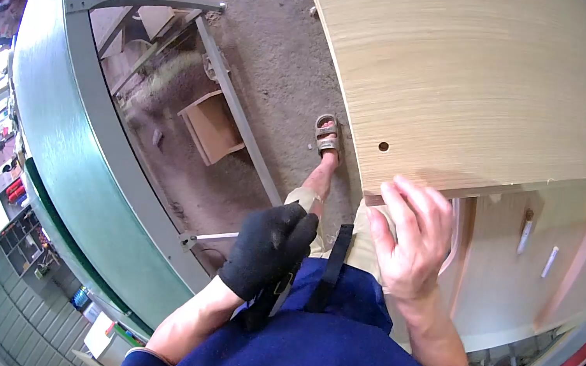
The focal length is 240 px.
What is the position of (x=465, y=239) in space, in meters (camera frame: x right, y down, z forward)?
(0.290, 0.090, 0.319)

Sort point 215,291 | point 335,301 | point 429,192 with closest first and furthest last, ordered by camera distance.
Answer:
point 429,192
point 215,291
point 335,301

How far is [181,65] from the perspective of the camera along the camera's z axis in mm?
1169

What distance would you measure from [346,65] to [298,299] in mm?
368

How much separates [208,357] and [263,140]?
1.185 metres

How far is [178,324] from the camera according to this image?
246 mm

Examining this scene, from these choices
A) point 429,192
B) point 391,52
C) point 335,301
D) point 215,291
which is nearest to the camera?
point 391,52

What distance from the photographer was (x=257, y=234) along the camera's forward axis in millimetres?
259

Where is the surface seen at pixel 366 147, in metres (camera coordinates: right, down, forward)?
(0.081, -0.040, 0.256)

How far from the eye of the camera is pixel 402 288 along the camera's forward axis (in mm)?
221

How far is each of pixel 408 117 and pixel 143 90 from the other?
5.485ft

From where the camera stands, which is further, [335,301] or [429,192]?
[335,301]

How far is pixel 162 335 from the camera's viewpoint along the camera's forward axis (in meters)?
0.239

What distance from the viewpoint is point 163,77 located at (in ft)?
4.051

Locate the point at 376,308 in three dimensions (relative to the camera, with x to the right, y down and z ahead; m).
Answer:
(0.156, 0.232, 0.385)

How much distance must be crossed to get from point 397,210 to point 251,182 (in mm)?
1273

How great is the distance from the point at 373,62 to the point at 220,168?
4.573ft

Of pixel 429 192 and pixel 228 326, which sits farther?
pixel 228 326

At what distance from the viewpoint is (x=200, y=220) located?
5.782 feet

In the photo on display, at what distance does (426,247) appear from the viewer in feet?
0.667

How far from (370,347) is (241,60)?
123.9 centimetres

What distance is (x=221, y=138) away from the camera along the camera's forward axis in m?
1.121
